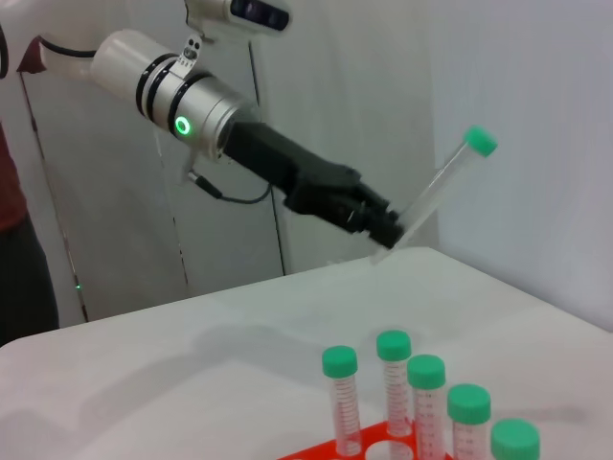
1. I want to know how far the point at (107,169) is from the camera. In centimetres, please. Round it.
Approx. 221 cm
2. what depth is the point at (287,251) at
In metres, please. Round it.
Approx. 2.42 m
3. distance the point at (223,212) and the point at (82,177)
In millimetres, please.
Approx. 548 mm
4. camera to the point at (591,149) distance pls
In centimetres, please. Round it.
Approx. 59 cm
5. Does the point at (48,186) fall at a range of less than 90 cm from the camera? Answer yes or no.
No
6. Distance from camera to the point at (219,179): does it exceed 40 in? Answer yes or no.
Yes
